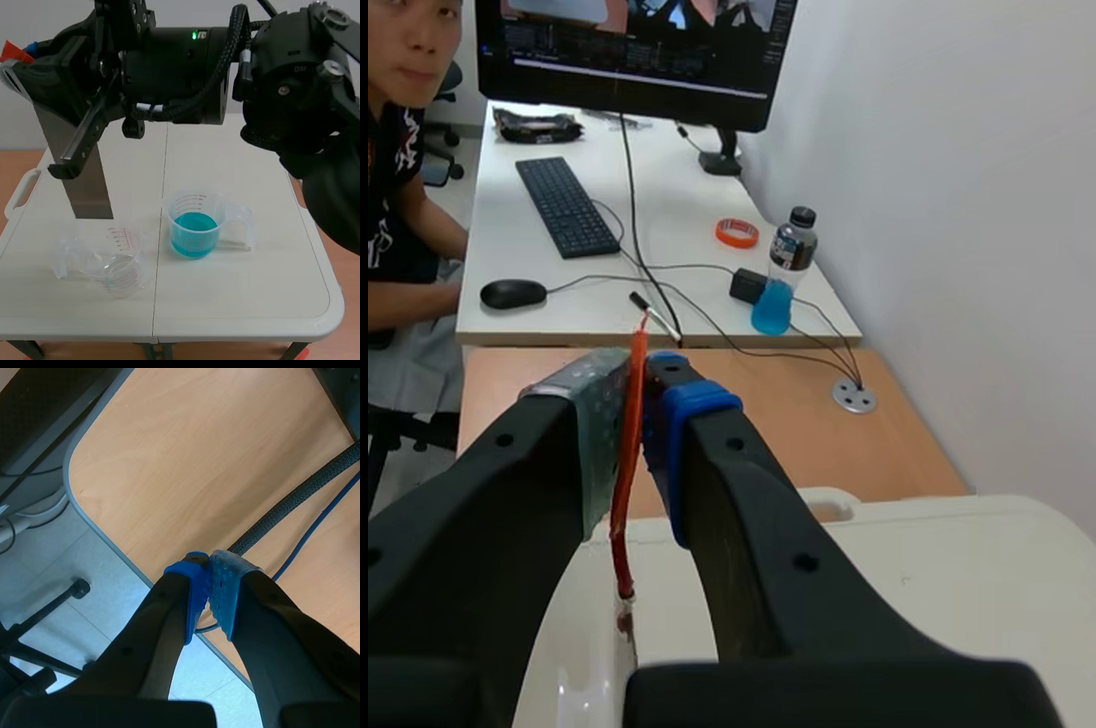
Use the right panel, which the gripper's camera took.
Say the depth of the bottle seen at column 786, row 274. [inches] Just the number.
38.2

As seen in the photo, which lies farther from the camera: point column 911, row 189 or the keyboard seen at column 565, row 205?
keyboard seen at column 565, row 205

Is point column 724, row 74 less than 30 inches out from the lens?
no

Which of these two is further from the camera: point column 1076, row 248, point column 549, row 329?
point column 549, row 329

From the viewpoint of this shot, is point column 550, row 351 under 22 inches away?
no

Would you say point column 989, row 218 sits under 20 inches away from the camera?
no

